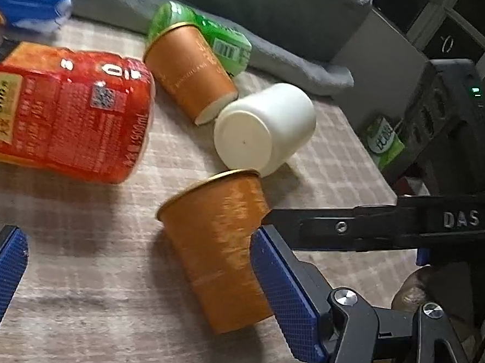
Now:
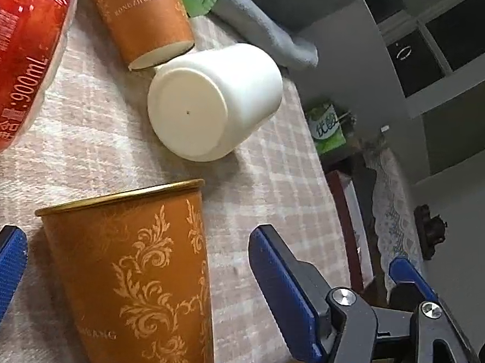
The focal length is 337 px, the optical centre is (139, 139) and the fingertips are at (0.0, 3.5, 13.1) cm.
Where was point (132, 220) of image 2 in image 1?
[217, 194]
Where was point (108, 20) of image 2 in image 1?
[173, 92]
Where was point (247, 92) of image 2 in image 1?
[280, 117]
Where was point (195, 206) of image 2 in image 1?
[255, 185]
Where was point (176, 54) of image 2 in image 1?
[226, 104]
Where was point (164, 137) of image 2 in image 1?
[231, 164]
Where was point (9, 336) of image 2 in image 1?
[143, 305]
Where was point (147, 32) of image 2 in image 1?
[202, 94]
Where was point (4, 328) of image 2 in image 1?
[137, 299]
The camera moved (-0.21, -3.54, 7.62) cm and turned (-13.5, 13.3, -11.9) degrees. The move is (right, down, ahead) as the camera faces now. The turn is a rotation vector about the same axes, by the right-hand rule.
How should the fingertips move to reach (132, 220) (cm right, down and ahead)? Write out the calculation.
In image 1: (217, 194)
Lens distortion: small
With the camera's turn undone = (217, 194) rotated by (13.5, -13.3, 11.9) degrees = (133, 120)
Disparity in y = 120 - 220 = -100 px
Pixels from centre = 120 - 139 = -19 px
Depth = (focal length * move down - pixels from centre * move ahead) / disparity = (337 * (-3.54) - (-19) * 7.62) / (-100) = (-1192.98 - (-144.78)) / (-100) = -1048.2 / (-100) = 10.5 cm
Right of the camera = (x - centre x) * depth / focal length = (132 - 139) * 10.5 / 337 = -0.2 cm
Down from the camera = (y - centre y) * depth / focal length = (220 - 139) * 10.5 / 337 = 2.5 cm
From the fingertips = (right, down, depth) - fingertips = (-0.2, 2.5, 10.5) - (0.0, 3.5, 13.1) = (-0.2, -1.0, -2.6) cm
If I closed now, would that point be between the fingertips? maybe
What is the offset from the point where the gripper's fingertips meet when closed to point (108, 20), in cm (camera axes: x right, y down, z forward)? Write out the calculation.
In image 1: (173, 92)
Lens distortion: too large to triangulate
Estimated depth: about 22.3 cm
Right of the camera: about -2.1 cm
Down from the camera: about -8.3 cm
From the fingertips = (right, down, depth) - fingertips = (-2.1, -8.3, 22.3) - (0.0, 3.5, 13.1) = (-2.1, -11.8, 9.2) cm
If I closed now, would that point be between the fingertips? no
